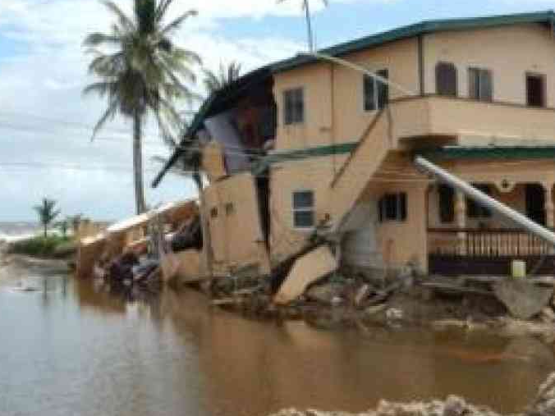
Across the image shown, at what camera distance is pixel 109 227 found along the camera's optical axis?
50.7 metres

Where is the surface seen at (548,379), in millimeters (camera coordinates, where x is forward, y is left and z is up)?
(11627, -3095, -1958)

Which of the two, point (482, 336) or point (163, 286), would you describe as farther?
point (163, 286)

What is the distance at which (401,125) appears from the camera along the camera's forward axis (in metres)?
28.6

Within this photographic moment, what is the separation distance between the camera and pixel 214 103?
1612 inches

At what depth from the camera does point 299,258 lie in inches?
1251

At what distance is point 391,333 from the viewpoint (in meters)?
25.8

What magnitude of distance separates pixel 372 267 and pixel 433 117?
6066 millimetres

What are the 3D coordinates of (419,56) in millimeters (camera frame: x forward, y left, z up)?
(30576, -4284, 4570)

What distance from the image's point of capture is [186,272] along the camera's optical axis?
41.5m

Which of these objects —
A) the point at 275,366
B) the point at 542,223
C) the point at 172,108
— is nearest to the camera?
the point at 275,366

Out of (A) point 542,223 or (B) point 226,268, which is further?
(B) point 226,268

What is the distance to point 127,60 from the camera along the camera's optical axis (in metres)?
56.1

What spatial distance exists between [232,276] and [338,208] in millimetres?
6579

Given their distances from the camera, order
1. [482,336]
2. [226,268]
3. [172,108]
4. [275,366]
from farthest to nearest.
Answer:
[172,108] → [226,268] → [482,336] → [275,366]

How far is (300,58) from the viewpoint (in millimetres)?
34404

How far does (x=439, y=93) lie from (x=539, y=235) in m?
17.9

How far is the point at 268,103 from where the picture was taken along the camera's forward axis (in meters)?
39.4

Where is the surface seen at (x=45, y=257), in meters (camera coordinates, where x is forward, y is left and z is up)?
(59.05, 13.59, -2.89)

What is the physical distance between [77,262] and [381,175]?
956 inches

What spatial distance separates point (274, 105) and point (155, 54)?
20256mm

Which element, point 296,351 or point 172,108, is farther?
point 172,108

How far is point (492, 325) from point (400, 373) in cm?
702
